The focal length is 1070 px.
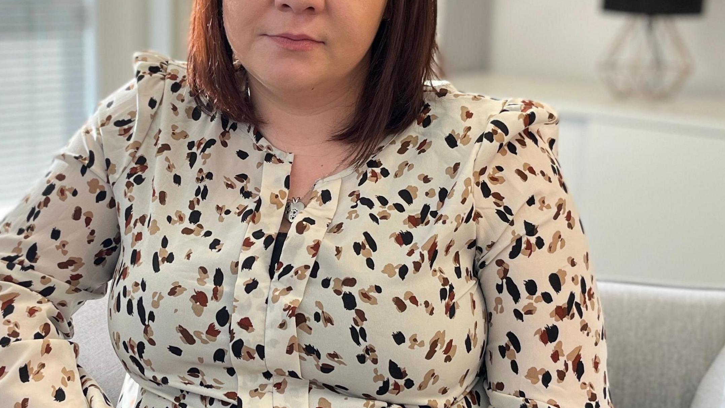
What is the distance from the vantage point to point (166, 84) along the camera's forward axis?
4.46 feet

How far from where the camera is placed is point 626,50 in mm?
3210

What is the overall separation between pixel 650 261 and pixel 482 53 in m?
1.14

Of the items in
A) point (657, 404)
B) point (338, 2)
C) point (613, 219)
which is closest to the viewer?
point (338, 2)

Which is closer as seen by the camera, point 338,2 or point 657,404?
point 338,2

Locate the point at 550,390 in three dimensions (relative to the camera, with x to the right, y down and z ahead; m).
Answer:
(0.21, 0.20, 1.19)

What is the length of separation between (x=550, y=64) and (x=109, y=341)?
7.28 ft

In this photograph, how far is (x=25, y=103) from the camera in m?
2.72

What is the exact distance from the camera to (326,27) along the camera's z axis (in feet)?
3.90

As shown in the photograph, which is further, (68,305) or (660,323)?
(660,323)

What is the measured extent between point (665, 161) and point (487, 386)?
1.50 m

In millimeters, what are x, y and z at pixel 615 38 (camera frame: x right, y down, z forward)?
(765, -500, 3232)

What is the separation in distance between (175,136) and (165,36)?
1.57m

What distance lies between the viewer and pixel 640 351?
61.6 inches

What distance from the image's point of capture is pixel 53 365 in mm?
1246

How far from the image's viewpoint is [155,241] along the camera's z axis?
1.25 metres

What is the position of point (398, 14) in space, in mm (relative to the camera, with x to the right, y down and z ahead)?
(42, -226, 1263)

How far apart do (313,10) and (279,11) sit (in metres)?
0.04

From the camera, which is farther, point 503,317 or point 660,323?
point 660,323

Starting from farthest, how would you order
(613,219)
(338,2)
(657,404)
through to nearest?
(613,219)
(657,404)
(338,2)

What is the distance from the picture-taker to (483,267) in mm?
1241

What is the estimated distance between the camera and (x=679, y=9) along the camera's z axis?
2751 mm

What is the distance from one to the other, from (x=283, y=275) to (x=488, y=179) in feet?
0.85
